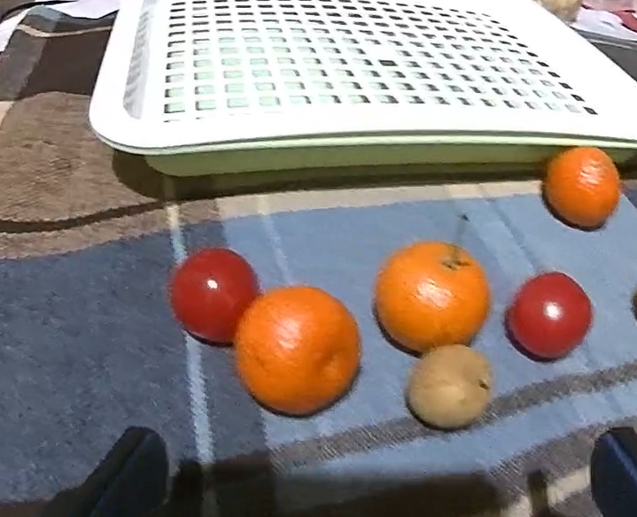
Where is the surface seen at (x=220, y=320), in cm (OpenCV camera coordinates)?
(-3.0, 1.9, 16.5)

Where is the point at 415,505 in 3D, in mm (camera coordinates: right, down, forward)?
(27, 71, 143)

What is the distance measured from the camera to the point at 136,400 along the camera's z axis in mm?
159

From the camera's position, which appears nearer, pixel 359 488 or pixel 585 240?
pixel 359 488

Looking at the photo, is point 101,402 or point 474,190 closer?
point 101,402

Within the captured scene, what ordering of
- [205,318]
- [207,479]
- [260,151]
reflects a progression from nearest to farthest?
[207,479] < [205,318] < [260,151]

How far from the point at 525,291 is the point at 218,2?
311mm

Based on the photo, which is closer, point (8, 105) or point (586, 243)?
point (586, 243)

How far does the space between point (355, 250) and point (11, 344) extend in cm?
13.5

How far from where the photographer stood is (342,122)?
211 mm

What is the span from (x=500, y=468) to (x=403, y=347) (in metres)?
0.053

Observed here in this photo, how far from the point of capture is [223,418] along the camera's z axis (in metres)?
0.159

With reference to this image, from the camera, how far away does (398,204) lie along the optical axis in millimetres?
237

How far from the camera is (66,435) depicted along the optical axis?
0.147 m

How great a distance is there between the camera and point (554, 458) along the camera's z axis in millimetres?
156

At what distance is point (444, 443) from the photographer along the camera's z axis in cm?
15.8

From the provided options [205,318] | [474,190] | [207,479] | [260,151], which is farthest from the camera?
[474,190]

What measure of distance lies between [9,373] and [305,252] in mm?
119

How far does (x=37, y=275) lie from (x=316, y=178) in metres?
0.127

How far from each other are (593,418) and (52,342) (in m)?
0.189

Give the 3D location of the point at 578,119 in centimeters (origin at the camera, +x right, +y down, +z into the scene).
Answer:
(12.7, -7.0, 24.2)

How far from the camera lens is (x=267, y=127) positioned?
0.205 m

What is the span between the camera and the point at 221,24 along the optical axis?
1.101 feet
